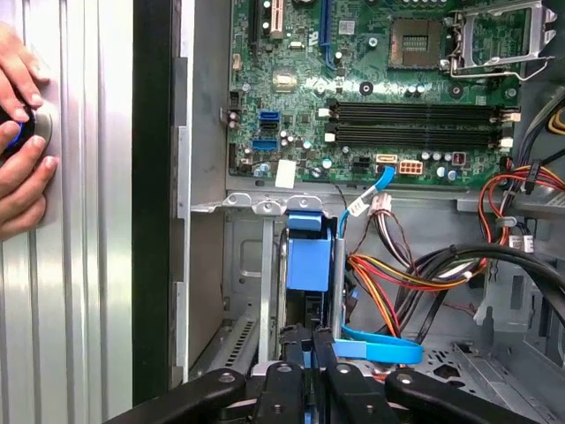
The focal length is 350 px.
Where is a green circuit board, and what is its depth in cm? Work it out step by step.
Position in the image: (289, 77)
Endpoints: (229, 85), (518, 95)
Apparent span = sqrt((518 - 229)**2 + (95 - 85)**2) = 289 px
True span ~ 24.7 cm
Depth = focal length * true span / apparent span = 350 * 24.7 / 289 = 29.9 cm
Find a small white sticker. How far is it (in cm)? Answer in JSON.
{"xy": [287, 167], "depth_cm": 26.9}
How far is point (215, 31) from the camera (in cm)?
27.7
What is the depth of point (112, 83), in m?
0.35
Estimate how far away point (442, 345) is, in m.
0.33
